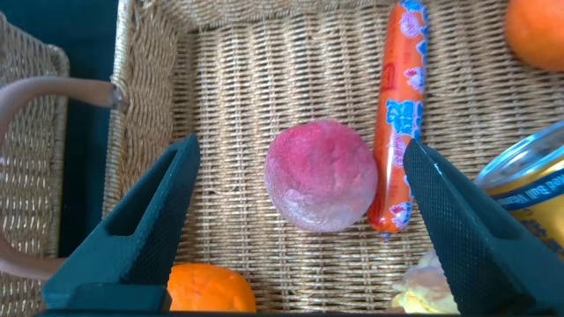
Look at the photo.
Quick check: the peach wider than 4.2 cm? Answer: yes
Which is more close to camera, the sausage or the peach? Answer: the peach
